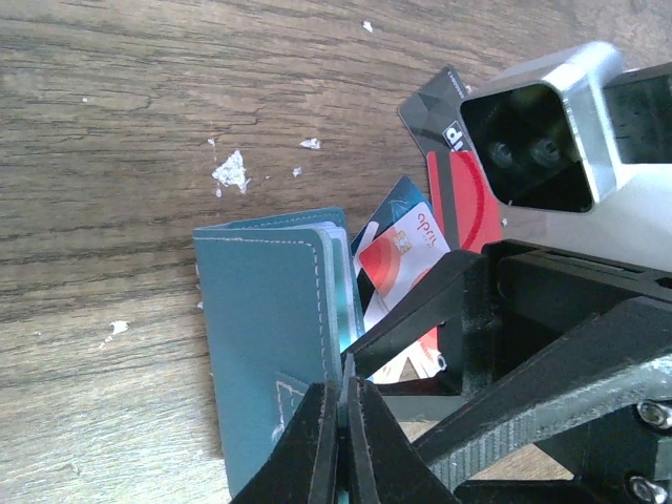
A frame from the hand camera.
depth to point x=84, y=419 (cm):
15
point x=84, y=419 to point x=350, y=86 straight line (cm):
19
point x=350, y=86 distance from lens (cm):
21
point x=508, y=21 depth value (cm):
27
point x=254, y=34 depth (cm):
19
